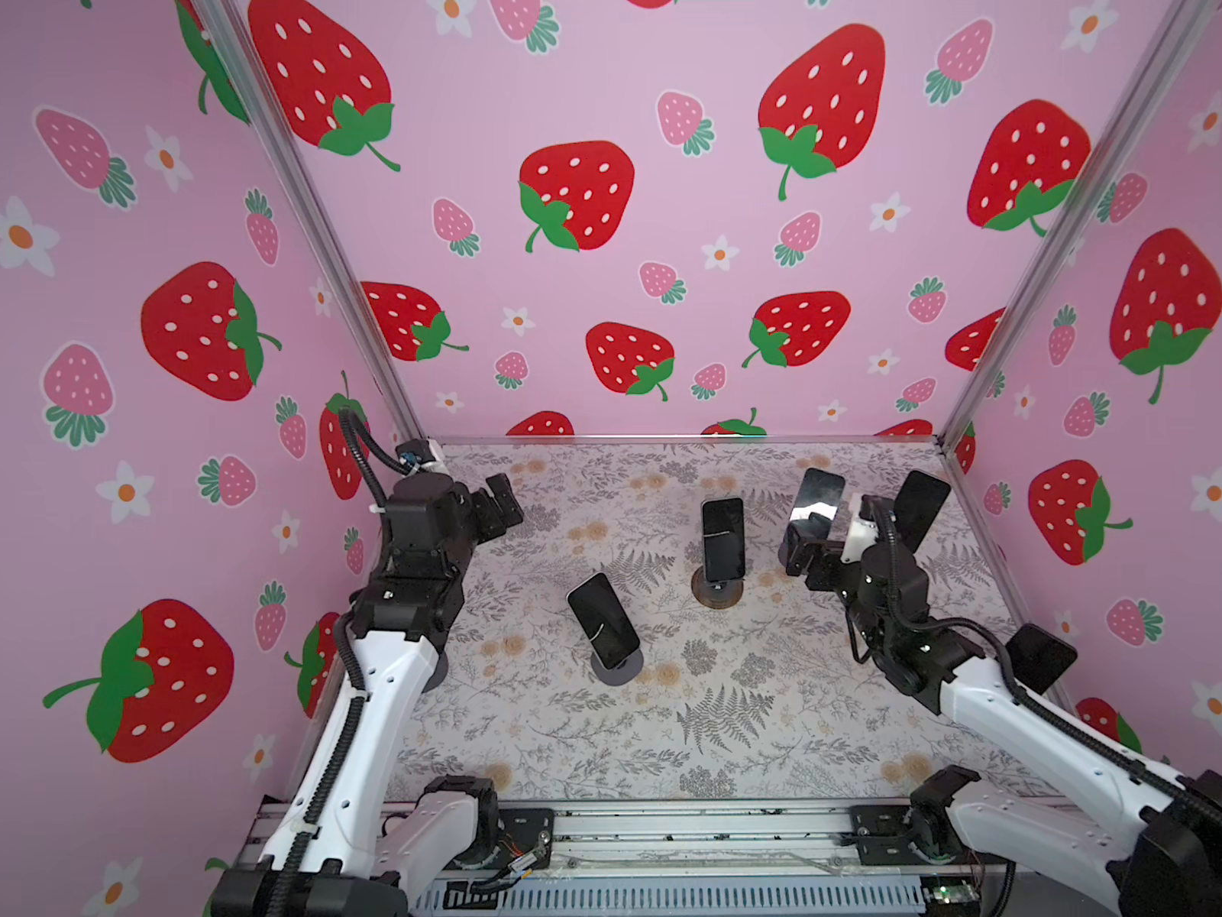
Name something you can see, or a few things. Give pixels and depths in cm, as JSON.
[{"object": "black phone centre wood stand", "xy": [723, 521], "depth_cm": 90.9}, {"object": "grey stand", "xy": [618, 675], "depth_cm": 89.9}]
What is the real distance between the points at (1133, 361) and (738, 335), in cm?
60.8
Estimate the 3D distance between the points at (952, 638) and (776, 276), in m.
0.67
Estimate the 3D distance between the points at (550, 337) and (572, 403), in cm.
16.2
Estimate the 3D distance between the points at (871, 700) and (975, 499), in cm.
56.0
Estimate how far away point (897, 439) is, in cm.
125.8
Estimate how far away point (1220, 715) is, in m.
0.67
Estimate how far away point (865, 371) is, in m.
1.14
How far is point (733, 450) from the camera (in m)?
1.22
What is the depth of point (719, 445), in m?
1.24
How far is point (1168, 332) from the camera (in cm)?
73.1
